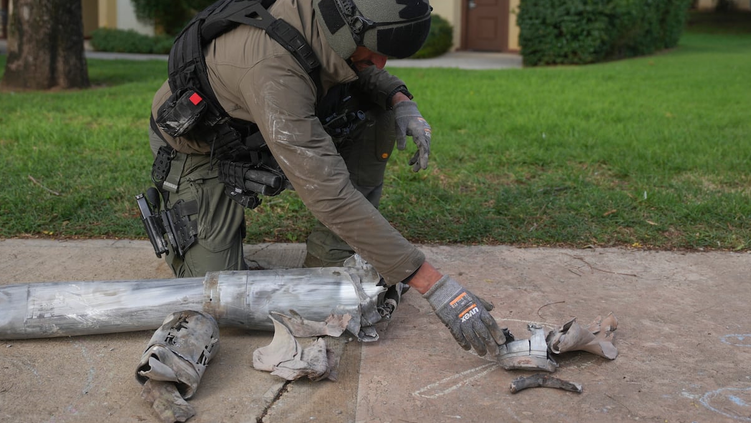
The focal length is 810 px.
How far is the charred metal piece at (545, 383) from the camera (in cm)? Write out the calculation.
Edge pixels: (509, 385), (582, 385)
Actual size ~ 22.6 cm
Apparent size = 582 - 509 = 73 px
Distance = focal length * actual size / apparent size = 810 * 22.6 / 73 = 250.8 cm
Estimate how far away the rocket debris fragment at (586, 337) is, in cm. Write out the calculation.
Edge pixels: (546, 336), (613, 336)
Actual size ~ 21.9 cm
Apparent size = 613 - 546 = 67 px
Distance = focal length * actual size / apparent size = 810 * 21.9 / 67 = 264.8 cm
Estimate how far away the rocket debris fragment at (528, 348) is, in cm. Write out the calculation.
Edge pixels: (497, 361), (555, 361)
Actual size ~ 18.8 cm
Apparent size = 555 - 497 = 58 px
Distance = focal length * actual size / apparent size = 810 * 18.8 / 58 = 262.6 cm
